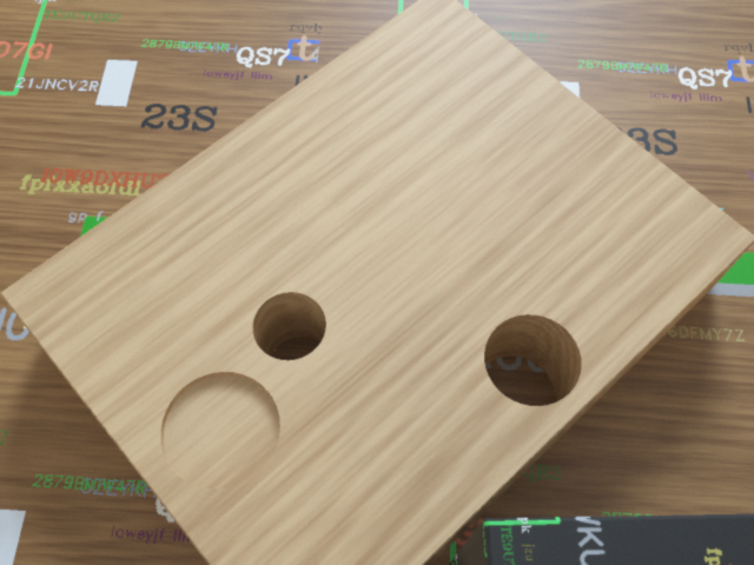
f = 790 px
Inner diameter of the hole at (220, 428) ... 36 mm
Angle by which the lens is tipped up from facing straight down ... 25°
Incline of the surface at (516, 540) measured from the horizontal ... 0°
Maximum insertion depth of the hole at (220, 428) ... 3 mm
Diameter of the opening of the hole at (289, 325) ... 24 mm
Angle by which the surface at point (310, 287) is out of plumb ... 90°
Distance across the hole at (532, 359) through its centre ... 31 mm
